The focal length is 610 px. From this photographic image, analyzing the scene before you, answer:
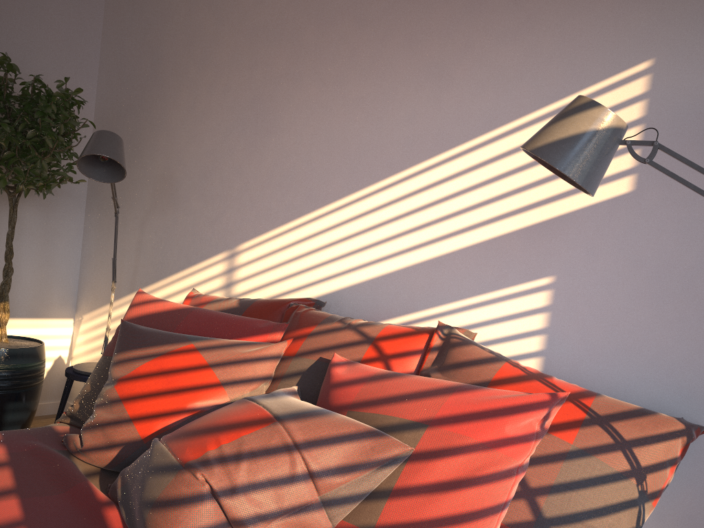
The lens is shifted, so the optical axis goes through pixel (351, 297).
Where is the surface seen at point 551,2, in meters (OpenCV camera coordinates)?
(0.63, -0.93, 1.93)

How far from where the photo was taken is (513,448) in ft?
4.46

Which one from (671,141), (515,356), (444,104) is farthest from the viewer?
(444,104)

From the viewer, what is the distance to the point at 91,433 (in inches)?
71.5

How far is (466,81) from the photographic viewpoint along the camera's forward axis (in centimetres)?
211

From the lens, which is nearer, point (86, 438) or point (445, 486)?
point (445, 486)

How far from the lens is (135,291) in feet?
11.3

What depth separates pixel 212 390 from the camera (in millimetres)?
1870

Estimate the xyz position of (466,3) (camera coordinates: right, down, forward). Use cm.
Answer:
(40, -103, 213)

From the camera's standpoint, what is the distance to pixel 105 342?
3123mm

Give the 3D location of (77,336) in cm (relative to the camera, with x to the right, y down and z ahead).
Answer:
(-175, 25, 387)

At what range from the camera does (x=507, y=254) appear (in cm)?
199

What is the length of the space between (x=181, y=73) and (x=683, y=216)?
258 centimetres

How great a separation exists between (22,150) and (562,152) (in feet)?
8.98

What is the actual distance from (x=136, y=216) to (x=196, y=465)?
2.48 metres

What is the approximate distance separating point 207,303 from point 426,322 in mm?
960

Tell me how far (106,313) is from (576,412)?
293 cm

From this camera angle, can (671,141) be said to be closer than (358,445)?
No

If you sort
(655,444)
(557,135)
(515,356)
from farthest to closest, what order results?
1. (515,356)
2. (655,444)
3. (557,135)

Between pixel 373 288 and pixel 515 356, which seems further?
pixel 373 288

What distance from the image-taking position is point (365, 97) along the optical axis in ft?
7.90

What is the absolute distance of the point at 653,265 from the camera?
67.3 inches

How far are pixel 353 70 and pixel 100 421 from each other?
63.8 inches
